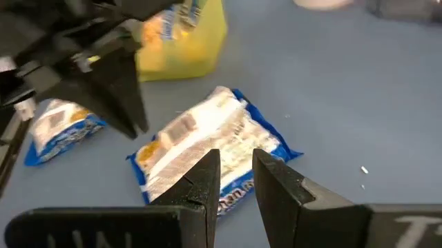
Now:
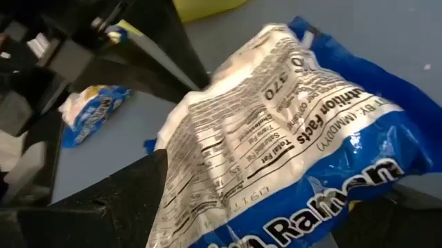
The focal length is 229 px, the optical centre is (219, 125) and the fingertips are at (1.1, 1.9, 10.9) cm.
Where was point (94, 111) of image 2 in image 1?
[74, 132]
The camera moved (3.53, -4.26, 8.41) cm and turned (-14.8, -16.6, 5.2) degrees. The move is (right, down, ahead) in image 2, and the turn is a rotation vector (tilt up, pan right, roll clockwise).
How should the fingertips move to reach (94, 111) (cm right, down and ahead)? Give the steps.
In image 1: (74, 132)
Lens distortion: small
Without the rotation = (74, 132) rotated by (14.8, 16.6, -5.2) degrees = (151, 84)
Disparity in x = 151 - 94 = 57 px
Pixels from centre = 151 - 219 = -68 px
Depth = (focal length * move right - pixels from centre * move ahead) / disparity = (229 * 3.53 - (-68) * 8.41) / 57 = (808.37 - (-571.88)) / 57 = 1380.25 / 57 = 24.2 cm
Right of the camera ≈ -13.4 cm
Down from the camera ≈ -1.5 cm
From the fingertips = (right, down, depth) - fingertips = (-13.4, -1.5, 24.2) - (1.1, 1.9, 10.9) = (-14.5, -3.4, 13.3) cm
Between the fingers? no
